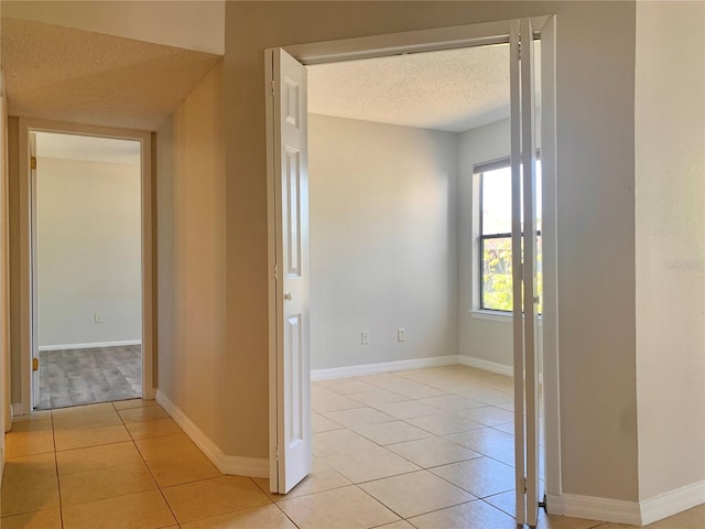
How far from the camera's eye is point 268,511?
7.52 feet

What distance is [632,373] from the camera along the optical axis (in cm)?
217

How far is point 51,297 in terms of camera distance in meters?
6.87

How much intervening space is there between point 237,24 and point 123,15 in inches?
20.9

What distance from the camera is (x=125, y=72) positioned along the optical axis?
2.96m

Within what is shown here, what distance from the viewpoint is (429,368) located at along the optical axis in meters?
5.46

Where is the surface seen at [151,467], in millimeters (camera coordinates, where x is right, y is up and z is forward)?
(-1067, -1078, 2832)

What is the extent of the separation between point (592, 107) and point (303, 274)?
1.49 metres

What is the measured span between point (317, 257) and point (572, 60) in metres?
3.13

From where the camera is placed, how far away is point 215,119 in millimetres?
2918

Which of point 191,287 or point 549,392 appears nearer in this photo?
point 549,392

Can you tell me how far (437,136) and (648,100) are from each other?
11.4ft

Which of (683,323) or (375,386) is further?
(375,386)

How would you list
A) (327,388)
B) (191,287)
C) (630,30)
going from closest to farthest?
(630,30)
(191,287)
(327,388)

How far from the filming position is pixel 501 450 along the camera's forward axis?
3.10 meters

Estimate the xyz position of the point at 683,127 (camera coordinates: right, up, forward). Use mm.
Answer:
(1443, 598, 2326)

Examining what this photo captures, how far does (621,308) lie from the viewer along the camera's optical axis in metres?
2.19

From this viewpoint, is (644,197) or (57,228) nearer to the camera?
(644,197)

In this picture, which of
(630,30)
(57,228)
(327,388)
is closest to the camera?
(630,30)

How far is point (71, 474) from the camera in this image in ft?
9.02

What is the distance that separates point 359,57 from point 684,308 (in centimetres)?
186

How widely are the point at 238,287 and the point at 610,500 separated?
1.93 metres

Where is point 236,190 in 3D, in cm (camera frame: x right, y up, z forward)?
(-59, 38, 272)
